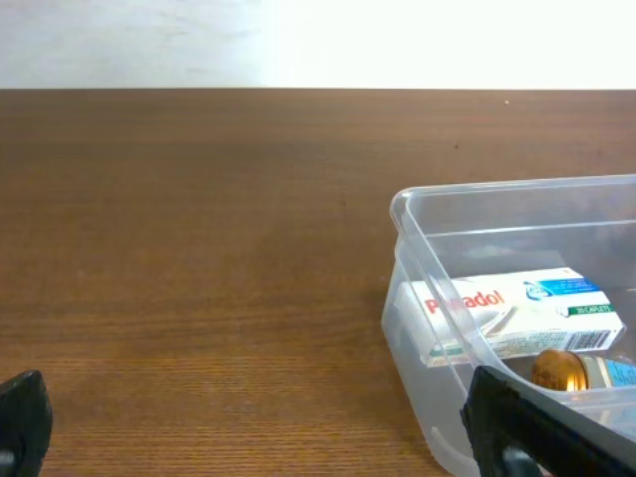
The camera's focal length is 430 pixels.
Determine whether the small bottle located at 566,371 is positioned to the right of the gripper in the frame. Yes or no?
Yes

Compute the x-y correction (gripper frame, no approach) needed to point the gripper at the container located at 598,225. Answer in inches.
Right by 8.5 in and down by 1.6 in

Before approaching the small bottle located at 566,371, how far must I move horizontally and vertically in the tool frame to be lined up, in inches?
Right by 6.3 in and down by 3.5 in

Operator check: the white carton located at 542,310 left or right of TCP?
Right

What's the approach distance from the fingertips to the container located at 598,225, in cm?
18.1 cm

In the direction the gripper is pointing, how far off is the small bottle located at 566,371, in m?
0.099 m

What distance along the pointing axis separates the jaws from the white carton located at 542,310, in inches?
5.6 in

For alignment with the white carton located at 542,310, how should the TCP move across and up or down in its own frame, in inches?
Right by 6.6 in and down by 3.1 in

